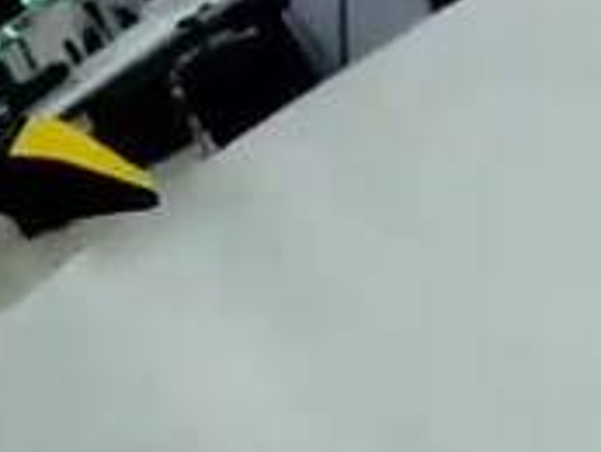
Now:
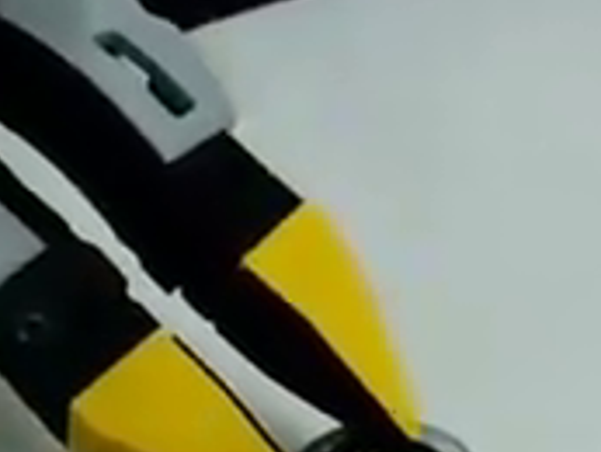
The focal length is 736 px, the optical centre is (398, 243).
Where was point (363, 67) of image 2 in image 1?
[367, 171]
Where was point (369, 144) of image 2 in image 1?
[397, 253]
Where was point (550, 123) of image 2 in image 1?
[550, 191]
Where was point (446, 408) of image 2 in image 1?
out of view
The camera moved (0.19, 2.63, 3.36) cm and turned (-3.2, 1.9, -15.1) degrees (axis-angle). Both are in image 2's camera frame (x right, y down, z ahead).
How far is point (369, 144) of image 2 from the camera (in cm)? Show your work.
In image 1: (397, 253)
Lens distortion: small
Without the rotation = (397, 253) rotated by (3.2, -1.9, 15.1) degrees = (376, 209)
Parallax in y = 209 - 144 = 65 px
Pixels from centre = 209 - 243 = -34 px
Depth = (focal length * move down - pixels from centre * move ahead) / parallax = (736 * 2.63 - (-34) * 3.36) / 65 = (1935.68 - (-114.24)) / 65 = 2049.92 / 65 = 31.5 cm
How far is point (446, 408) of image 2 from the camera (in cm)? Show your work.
In image 1: out of view, so can't triangulate
Estimated depth ≈ 17.2 cm
